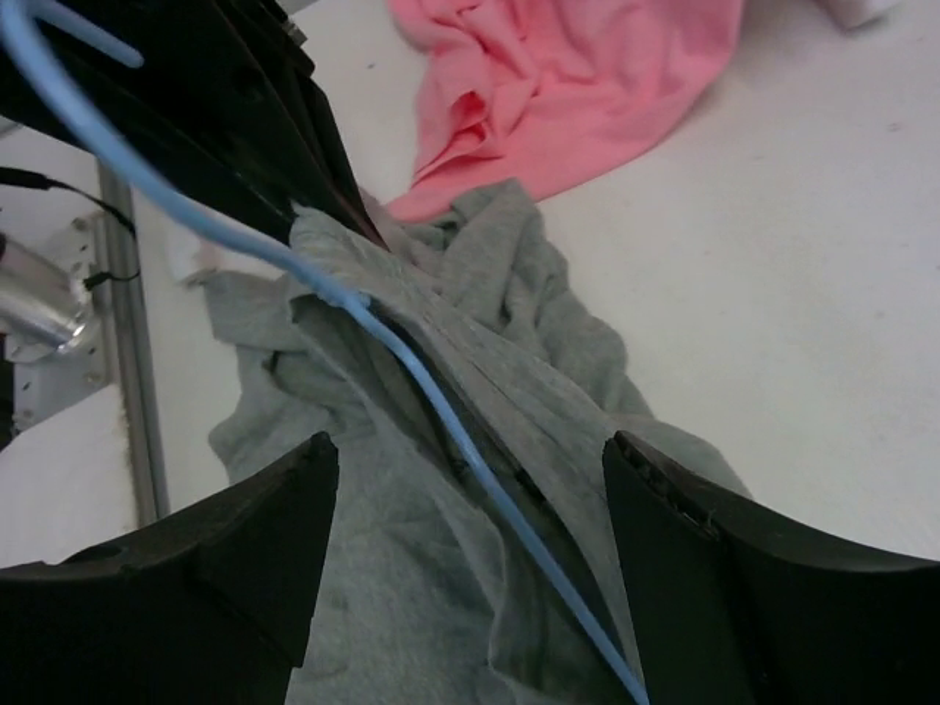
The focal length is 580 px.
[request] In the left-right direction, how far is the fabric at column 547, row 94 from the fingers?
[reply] 58 millimetres to the right
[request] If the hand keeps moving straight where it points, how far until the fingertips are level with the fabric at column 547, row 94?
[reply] 358 millimetres
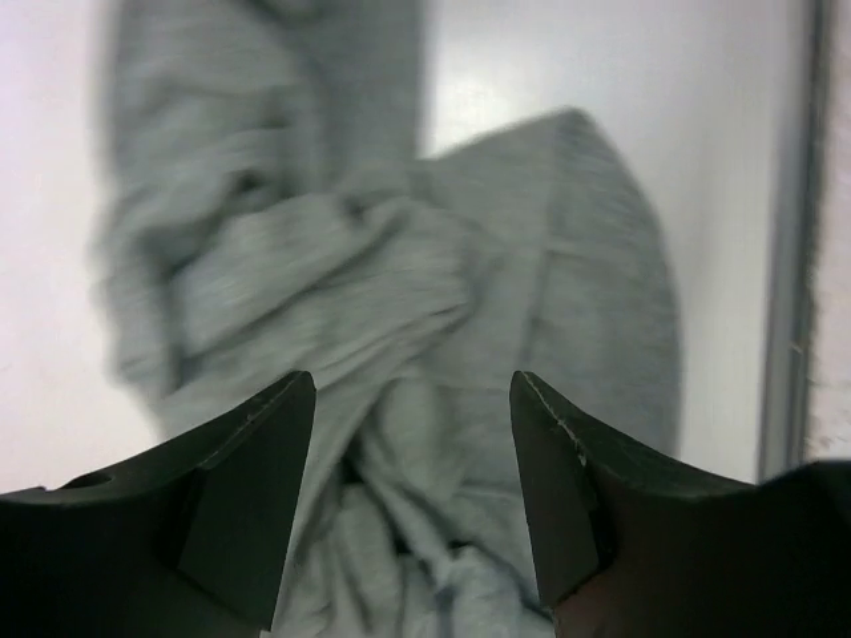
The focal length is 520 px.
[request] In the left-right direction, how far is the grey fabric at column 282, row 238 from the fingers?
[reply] 51 millimetres to the left
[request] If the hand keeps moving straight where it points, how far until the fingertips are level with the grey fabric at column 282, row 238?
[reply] 72 millimetres
